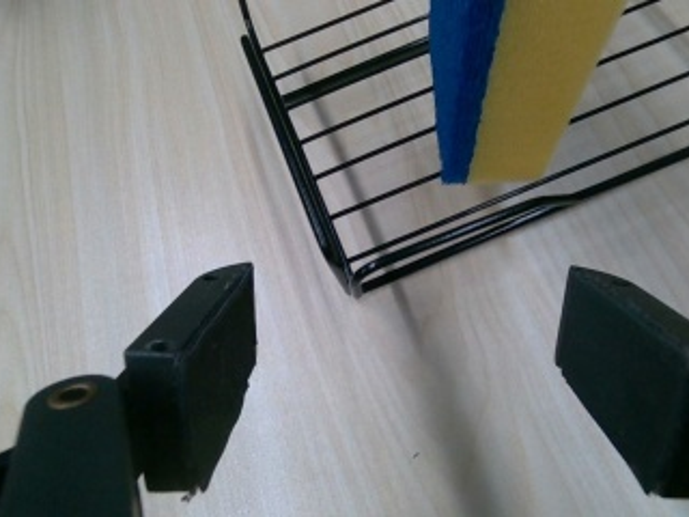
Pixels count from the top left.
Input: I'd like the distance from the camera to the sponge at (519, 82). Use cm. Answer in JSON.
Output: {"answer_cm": 11.8}
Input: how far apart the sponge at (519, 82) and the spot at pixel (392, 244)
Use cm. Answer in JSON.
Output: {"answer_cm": 8.9}
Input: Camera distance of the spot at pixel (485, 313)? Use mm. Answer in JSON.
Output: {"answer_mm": 178}
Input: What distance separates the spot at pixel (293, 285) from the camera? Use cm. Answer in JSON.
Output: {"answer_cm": 19.7}
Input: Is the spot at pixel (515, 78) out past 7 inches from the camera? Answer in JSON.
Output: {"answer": false}
